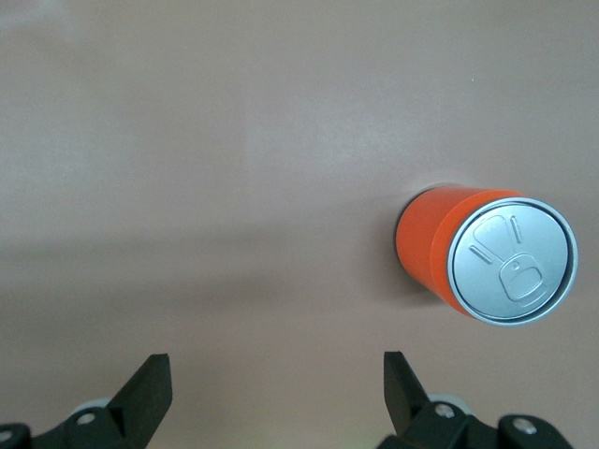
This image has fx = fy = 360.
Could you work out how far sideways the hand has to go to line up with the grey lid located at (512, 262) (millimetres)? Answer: For the grey lid located at (512, 262): 280 mm right.
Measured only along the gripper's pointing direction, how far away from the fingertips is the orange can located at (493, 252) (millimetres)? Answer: Roughly 289 mm ahead of the tips.
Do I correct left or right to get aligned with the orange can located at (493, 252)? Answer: I'd say right.
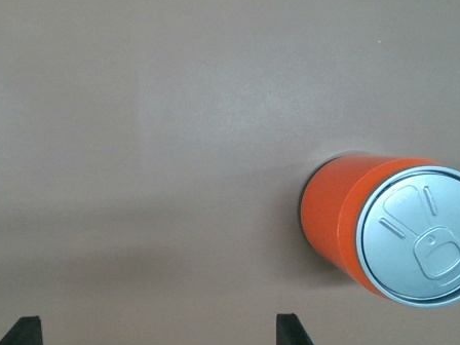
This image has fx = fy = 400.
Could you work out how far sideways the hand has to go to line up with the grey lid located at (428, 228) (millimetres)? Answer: For the grey lid located at (428, 228): 295 mm right.
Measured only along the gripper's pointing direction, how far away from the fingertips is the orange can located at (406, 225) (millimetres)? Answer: Roughly 291 mm ahead of the tips.
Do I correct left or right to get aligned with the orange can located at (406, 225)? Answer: I'd say right.
